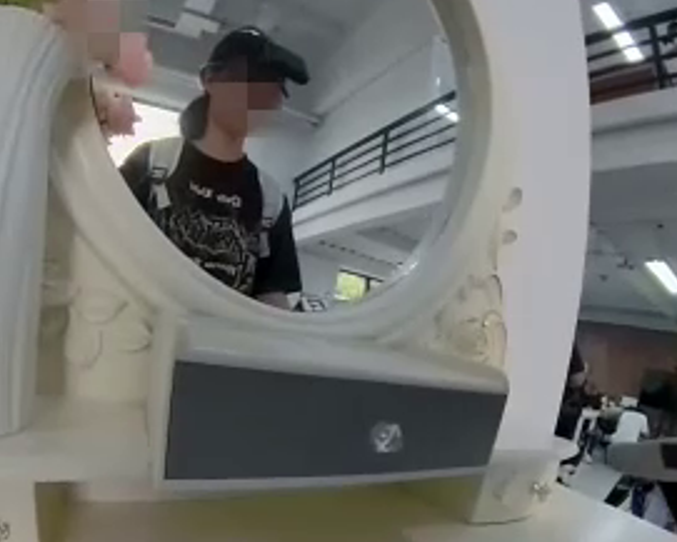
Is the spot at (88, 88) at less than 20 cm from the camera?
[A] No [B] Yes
A
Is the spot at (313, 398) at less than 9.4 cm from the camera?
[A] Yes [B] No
B
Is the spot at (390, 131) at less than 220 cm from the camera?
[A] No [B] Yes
A
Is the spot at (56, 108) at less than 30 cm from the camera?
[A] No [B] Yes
B
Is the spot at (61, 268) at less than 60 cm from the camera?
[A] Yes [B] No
A
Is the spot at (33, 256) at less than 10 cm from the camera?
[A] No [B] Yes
A
